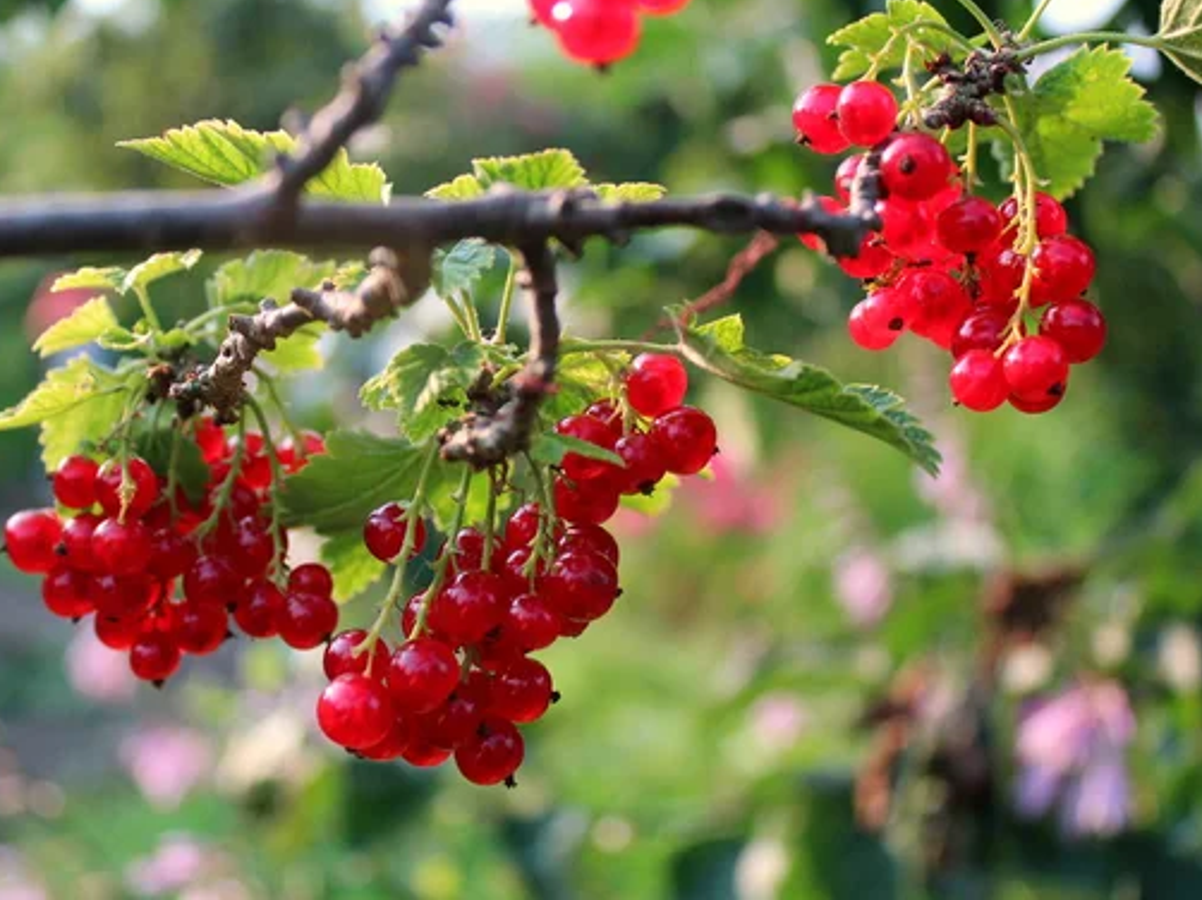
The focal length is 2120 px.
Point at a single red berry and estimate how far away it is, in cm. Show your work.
Position in the image: (595, 27)
Opposite edges: (556, 5), (635, 46)
Span in the image = sqrt((635 - 556)^2 + (46 - 5)^2) = 89 px
Actual span ≈ 1.1 cm
Distance from the camera = focal length * actual span / span in the image = 2120 * 1.1 / 89 = 26.2 cm
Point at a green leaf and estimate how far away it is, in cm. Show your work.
Position in the image: (255, 159)
Opposite edges: (120, 142), (389, 187)
Span in the image = sqrt((389 - 120)^2 + (187 - 142)^2) = 273 px
Actual span ≈ 3.4 cm
Distance from the camera = focal length * actual span / span in the image = 2120 * 3.4 / 273 = 26.4 cm
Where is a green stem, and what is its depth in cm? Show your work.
Position in the image: (401, 556)
Opposite edges: (367, 671), (436, 441)
Span in the image = sqrt((436 - 367)^2 + (671 - 441)^2) = 240 px
Actual span ≈ 2.9 cm
Distance from the camera = focal length * actual span / span in the image = 2120 * 2.9 / 240 = 25.6 cm
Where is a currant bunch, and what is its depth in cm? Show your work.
Position in the image: (506, 594)
Opposite edges: (367, 757), (683, 369)
Span in the image = sqrt((683 - 367)^2 + (757 - 369)^2) = 500 px
Actual span ≈ 6.1 cm
Distance from the camera = focal length * actual span / span in the image = 2120 * 6.1 / 500 = 25.9 cm
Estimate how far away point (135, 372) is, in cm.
28.6
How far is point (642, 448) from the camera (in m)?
0.257
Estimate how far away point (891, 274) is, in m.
0.269
